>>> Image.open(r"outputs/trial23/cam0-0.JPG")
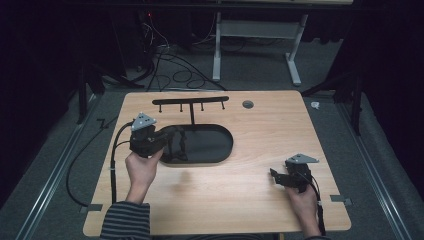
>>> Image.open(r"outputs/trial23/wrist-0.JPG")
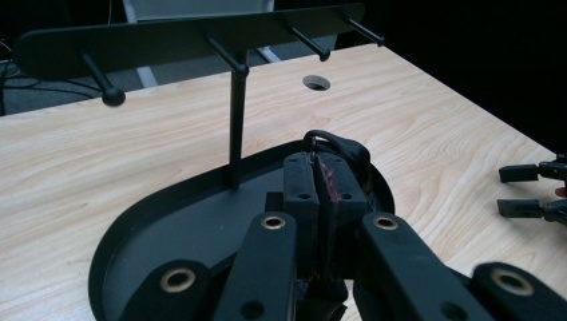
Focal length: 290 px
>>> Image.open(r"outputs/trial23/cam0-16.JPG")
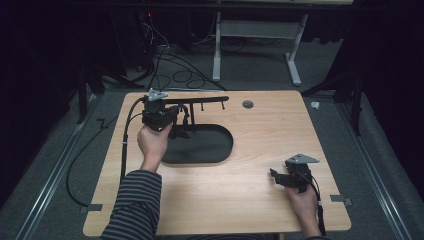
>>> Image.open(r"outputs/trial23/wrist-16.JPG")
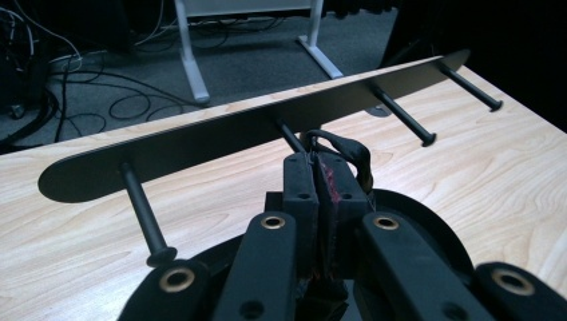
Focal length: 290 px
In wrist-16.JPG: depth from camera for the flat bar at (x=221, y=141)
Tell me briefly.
4.8 inches, roughly.

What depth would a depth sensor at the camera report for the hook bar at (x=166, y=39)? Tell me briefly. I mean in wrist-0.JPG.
Looks like 6.3 inches.

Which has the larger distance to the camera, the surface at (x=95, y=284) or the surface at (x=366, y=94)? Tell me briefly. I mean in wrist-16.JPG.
It would be the surface at (x=95, y=284).

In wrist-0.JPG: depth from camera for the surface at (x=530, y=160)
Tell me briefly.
Maybe 17.4 inches.

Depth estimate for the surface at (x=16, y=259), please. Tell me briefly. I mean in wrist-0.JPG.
Around 9.7 inches.

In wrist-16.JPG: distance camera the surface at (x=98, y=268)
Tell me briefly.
Its depth is about 10.3 inches.

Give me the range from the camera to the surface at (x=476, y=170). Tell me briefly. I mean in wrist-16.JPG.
Looks like 14.9 inches.

